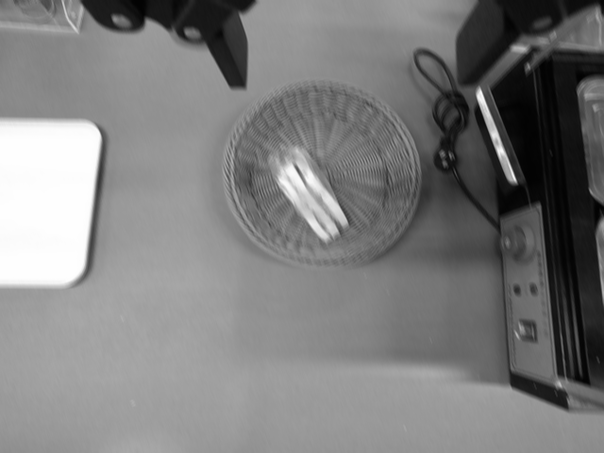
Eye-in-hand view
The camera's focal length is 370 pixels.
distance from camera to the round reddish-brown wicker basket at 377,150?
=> Approximately 598 millimetres.
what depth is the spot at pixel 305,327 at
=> Approximately 555 millimetres.
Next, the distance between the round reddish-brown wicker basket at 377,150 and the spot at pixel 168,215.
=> Approximately 351 millimetres.
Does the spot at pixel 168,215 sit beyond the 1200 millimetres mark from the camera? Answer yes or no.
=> No.
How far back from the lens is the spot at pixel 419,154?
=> Approximately 616 millimetres.
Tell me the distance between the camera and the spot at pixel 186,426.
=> Approximately 522 millimetres.
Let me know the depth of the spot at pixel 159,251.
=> Approximately 567 millimetres.
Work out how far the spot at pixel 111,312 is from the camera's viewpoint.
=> Approximately 547 millimetres.
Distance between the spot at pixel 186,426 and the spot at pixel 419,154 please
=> Approximately 554 millimetres.
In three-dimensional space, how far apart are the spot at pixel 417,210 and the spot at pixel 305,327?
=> Approximately 259 millimetres.
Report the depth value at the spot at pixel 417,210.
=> Approximately 596 millimetres.
